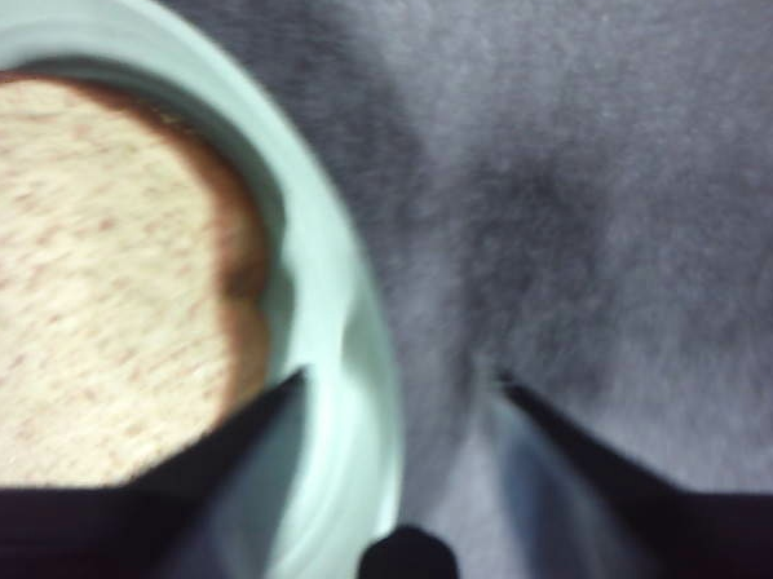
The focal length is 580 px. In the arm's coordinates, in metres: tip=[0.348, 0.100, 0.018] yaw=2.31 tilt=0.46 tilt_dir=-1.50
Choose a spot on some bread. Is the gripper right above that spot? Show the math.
Bread: pixel (122, 263)
Where the gripper would land: (410, 369)
Error right in the image: about -0.066 m
Error up in the image: about 0.025 m
Image right, in the arm's axes = (cos(yaw), sin(yaw)) = (cos(2.31), sin(2.31)) = (-0.674, 0.739)
Image up, in the arm's axes = (-sin(yaw), cos(yaw)) = (-0.739, -0.674)
Move = error right * image right + error up * image up = -0.066 * (-0.674, 0.739) + 0.025 * (-0.739, -0.674) = (0.026, -0.066) m
Goal = tip + move = (0.348, 0.100) + (0.026, -0.066) = (0.374, 0.034) m
Distance to move = sqrt(0.026^2 + (-0.066)^2) = 0.071 m
Lined up (within 0.02 m)? 0.071 >= 0.02, so no
